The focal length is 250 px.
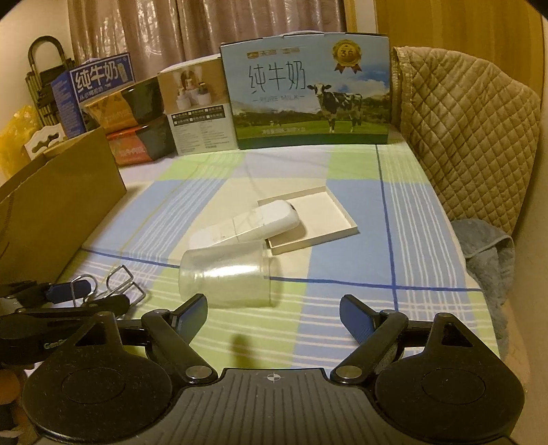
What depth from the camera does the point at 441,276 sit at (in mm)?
192

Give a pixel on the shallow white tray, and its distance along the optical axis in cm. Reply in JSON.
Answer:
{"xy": [336, 219], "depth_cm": 26.6}

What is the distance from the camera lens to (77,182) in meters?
0.28

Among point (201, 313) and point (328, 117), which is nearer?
point (201, 313)

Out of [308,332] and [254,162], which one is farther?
[254,162]

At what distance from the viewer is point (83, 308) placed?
147 mm

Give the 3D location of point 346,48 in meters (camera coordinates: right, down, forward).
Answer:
(0.113, -0.292, 0.307)

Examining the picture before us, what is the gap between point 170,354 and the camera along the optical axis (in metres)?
0.06

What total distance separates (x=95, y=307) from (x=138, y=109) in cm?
40.8

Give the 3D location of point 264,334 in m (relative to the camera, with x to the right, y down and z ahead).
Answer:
(-0.007, 0.073, 0.182)

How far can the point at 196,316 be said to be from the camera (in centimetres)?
11.5

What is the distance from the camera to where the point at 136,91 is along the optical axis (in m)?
0.37

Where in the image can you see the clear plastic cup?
(228, 277)

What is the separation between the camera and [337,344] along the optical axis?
0.547 ft

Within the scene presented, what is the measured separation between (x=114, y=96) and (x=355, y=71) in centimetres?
43.2

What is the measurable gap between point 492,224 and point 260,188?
1.996 feet

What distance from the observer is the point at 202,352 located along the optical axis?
0.569 feet

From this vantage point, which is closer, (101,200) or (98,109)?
(101,200)

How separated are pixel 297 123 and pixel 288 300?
320 mm

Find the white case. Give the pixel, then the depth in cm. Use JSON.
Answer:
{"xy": [254, 226], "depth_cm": 24.0}
